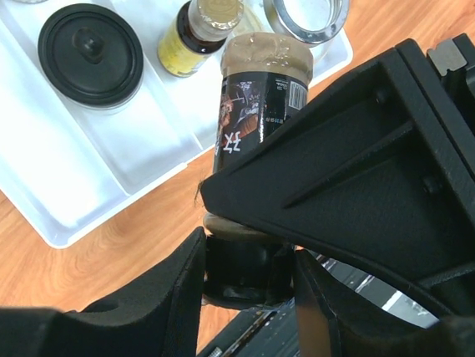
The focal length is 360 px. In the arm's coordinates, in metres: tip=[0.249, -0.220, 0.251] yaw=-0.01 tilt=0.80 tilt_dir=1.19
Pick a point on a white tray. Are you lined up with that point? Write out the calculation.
White tray: at (73, 160)
Going straight down, the gripper lands at: (256, 247)
Gap right in the picture ≈ -0.096 m
Gap up in the picture ≈ 0.028 m
Picture right, in the arm's axes = (cos(yaw), sin(yaw)) = (cos(-0.01), sin(-0.01)) = (1.000, -0.010)
Picture up, in the arm's axes = (-sin(yaw), cos(yaw)) = (0.010, 1.000)
Move = gap right × picture right + gap up × picture up = -0.096 × (1.000, -0.010) + 0.028 × (0.010, 1.000) = (-0.096, 0.029) m
Target = tip + move = (0.249, -0.220) + (-0.096, 0.029) = (0.153, -0.191) m
Length of the move = √((-0.096)² + 0.029²) = 0.100 m
Lined up (within 0.02 m)? 0.100 ≥ 0.02, so no
